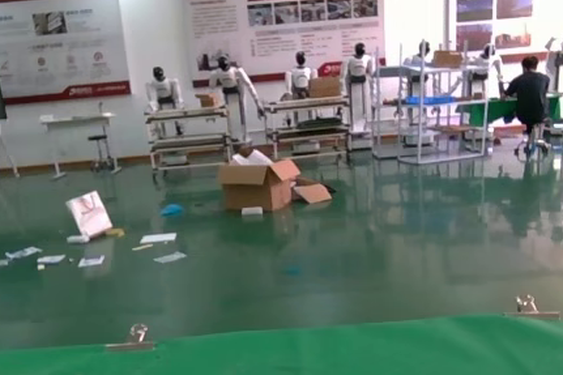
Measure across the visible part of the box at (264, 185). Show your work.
Real size ≈ 58.7 cm
Opposite edges: (223, 190), (290, 183)
Size in the image = √((290 − 223)² + (190 − 183)²) = 67 px
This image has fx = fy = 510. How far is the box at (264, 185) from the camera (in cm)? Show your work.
Distance from the camera = focal length × real size / size in the image = 510 × 58.7 / 67 = 446.8 cm
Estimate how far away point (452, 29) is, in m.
6.20
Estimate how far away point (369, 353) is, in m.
0.69
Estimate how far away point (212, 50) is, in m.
6.40
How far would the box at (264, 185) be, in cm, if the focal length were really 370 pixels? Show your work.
Distance from the camera = focal length × real size / size in the image = 370 × 58.7 / 67 = 324.2 cm
